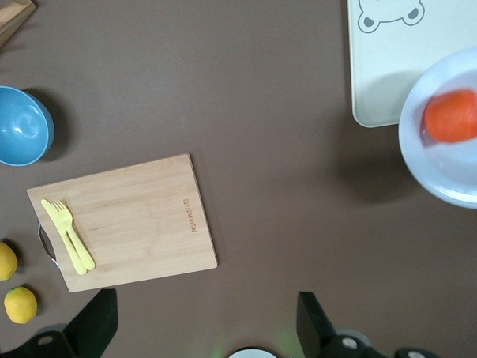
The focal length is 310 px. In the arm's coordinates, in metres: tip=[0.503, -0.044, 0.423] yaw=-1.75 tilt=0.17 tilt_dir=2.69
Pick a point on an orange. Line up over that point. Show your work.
Orange: pixel (451, 114)
Spot straight below the gripper: (231, 169)
Gap right in the picture ≈ 0.312 m
Gap up in the picture ≈ 0.095 m
Picture right, in the arm's axes = (cos(yaw), sin(yaw)) = (cos(-1.75), sin(-1.75)) = (-0.178, -0.984)
Picture up, in the arm's axes = (-sin(yaw), cos(yaw)) = (0.984, -0.178)
Move = gap right * picture right + gap up * picture up = 0.312 * (-0.178, -0.984) + 0.095 * (0.984, -0.178) = (0.038, -0.324) m
Target = tip + move = (0.503, -0.044) + (0.038, -0.324) = (0.541, -0.368) m
Length of the move = sqrt(0.038^2 + (-0.324)^2) = 0.326 m
Lined up before moving (within 0.02 m)? 0.326 >= 0.02, so no
